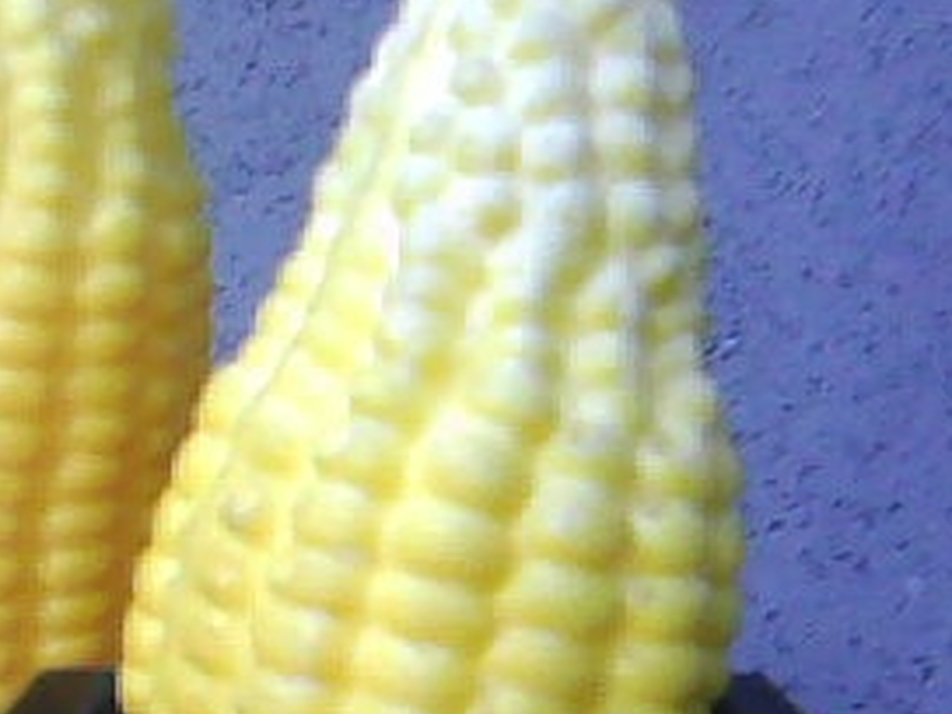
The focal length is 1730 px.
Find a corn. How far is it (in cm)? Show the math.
Location: (435, 596)
Edge pixels: (152, 539), (737, 599)
Apparent size = √((737 − 152)² + (599 − 539)²) = 588 px
Actual size ≈ 3.3 cm
Distance from the camera = focal length × actual size ÷ apparent size = 1730 × 3.3 ÷ 588 = 9.7 cm
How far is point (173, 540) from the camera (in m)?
0.10
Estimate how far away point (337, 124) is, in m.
0.41
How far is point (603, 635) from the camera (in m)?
0.09
